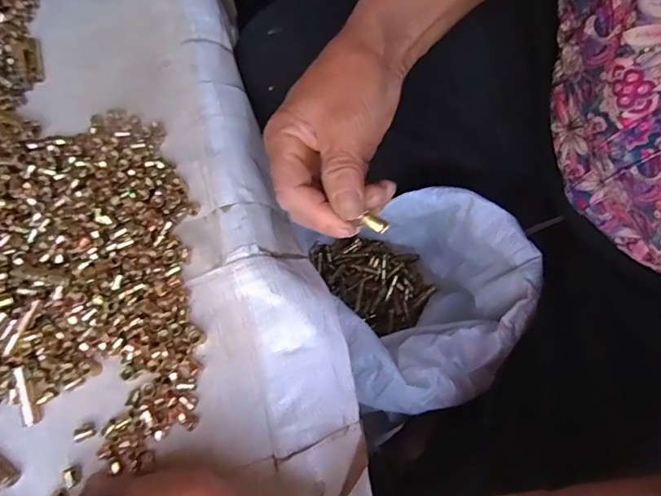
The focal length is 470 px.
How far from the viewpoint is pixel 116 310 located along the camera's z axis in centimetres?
31.9

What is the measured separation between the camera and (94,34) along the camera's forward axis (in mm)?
404

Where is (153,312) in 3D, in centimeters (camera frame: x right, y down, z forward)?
(-12.0, 4.3, 31.8)

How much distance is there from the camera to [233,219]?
1.094 feet

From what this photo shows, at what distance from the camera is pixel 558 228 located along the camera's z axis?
0.489 meters

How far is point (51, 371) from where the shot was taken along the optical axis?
31.6 centimetres

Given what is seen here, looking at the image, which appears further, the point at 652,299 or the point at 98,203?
the point at 652,299

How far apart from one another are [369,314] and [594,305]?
308mm

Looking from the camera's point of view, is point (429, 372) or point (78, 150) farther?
point (429, 372)

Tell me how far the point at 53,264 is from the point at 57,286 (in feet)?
0.053

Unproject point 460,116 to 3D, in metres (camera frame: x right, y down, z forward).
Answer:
(0.122, -0.124, 0.435)

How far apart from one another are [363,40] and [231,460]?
0.890ft

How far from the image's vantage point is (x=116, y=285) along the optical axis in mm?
325

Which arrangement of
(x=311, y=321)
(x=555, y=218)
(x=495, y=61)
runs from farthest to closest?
(x=555, y=218) → (x=495, y=61) → (x=311, y=321)

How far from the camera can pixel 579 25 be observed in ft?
0.892

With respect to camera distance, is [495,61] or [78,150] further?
[495,61]

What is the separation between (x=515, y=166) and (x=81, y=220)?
0.394m

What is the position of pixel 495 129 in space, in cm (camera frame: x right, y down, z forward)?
(16.0, -11.5, 44.6)

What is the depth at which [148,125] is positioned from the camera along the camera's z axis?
36.8 centimetres

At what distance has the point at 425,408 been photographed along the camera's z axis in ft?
1.397

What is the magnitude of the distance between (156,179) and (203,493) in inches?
8.54

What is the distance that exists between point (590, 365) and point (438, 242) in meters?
0.243

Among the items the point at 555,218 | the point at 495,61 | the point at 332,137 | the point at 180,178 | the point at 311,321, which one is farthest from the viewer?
the point at 555,218
